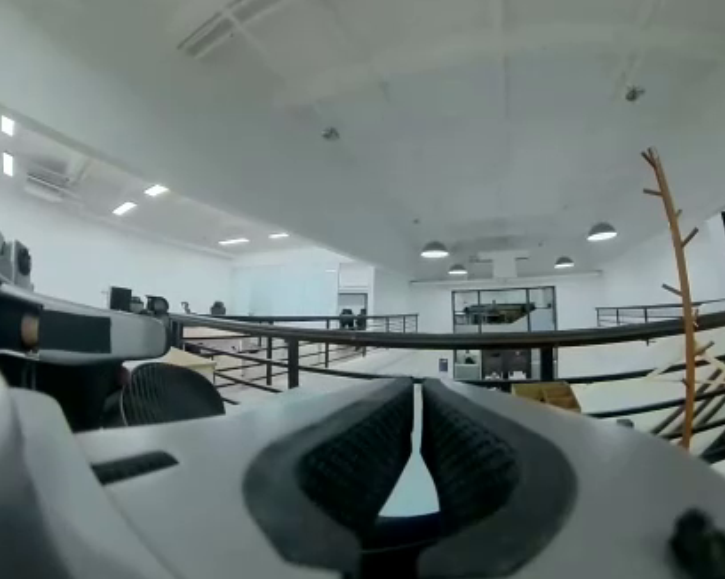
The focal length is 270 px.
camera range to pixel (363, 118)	332 centimetres.
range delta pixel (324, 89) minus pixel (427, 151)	-111 centimetres.
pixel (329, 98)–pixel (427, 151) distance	180 centimetres.
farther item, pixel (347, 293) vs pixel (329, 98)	Pixel (347, 293).
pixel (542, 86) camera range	220 centimetres.
